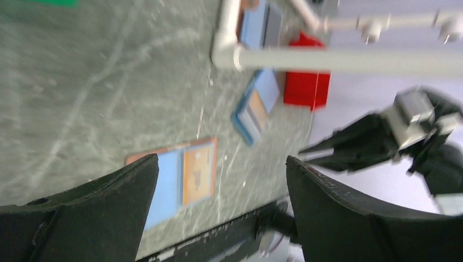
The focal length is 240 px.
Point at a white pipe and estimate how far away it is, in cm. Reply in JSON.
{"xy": [426, 63], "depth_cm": 21.3}
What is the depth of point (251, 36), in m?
0.404
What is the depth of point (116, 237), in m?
0.095
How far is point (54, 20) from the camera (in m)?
0.192
